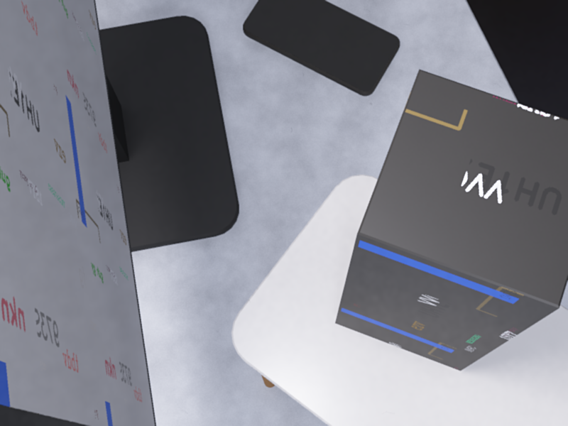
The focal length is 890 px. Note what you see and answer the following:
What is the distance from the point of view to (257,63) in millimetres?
842

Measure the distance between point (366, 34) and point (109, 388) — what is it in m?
0.488

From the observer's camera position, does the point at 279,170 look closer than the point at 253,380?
No

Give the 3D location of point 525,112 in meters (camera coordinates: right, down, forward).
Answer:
(0.094, -0.039, 0.347)

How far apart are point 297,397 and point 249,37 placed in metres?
0.429

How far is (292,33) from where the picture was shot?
0.841 m

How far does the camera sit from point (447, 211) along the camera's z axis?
336 millimetres

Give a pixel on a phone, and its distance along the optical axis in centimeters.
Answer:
(324, 40), 83.8 centimeters

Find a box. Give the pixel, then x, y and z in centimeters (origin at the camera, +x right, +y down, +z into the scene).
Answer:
[461, 226], at (6.7, 0.5, 33.4)

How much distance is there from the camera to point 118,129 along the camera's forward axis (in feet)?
2.534

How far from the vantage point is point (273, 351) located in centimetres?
52.9

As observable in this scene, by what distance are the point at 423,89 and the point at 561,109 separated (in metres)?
1.576

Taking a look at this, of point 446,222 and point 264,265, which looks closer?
point 446,222

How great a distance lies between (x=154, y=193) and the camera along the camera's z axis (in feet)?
2.613

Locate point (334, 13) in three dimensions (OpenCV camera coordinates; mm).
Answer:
(48, -190, 847)

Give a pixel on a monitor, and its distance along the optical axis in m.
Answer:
[79, 201], 0.476 m

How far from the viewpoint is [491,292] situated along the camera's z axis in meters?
0.340

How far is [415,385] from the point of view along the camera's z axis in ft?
1.712

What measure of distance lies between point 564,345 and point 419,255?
0.774 ft

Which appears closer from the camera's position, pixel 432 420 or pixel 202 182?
pixel 432 420
